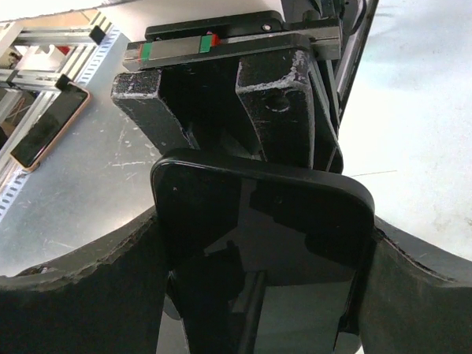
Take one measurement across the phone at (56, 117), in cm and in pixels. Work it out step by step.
Real size ≈ 16.2 cm
Opposite edges: (20, 164), (80, 88)
Size in pixels = sqrt((80 - 20)^2 + (164 - 88)^2) = 97 px
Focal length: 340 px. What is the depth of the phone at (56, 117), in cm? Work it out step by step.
Depth = focal length * real size / size in pixels = 340 * 16.2 / 97 = 56.8 cm
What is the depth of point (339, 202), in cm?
9.7
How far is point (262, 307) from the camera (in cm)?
12.7
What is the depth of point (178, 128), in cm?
12.8
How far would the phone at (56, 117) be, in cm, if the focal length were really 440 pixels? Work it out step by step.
Depth = focal length * real size / size in pixels = 440 * 16.2 / 97 = 73.5 cm
